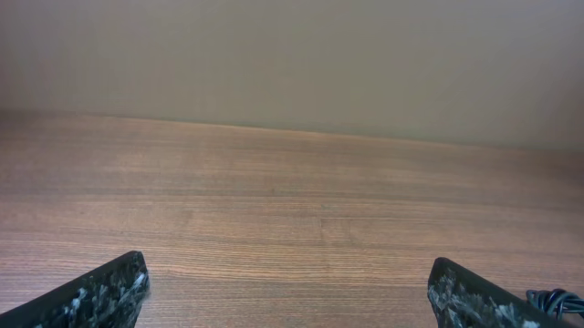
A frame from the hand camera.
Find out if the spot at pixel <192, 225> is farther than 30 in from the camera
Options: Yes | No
No
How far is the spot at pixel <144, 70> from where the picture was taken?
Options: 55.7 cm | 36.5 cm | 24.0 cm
55.7 cm
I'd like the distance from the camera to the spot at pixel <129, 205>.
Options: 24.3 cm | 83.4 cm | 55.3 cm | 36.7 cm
36.7 cm
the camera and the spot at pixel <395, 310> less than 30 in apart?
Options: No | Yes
Yes
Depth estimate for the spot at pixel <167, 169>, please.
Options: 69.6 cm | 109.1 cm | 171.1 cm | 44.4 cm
44.4 cm
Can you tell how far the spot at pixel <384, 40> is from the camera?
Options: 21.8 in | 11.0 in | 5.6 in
21.8 in
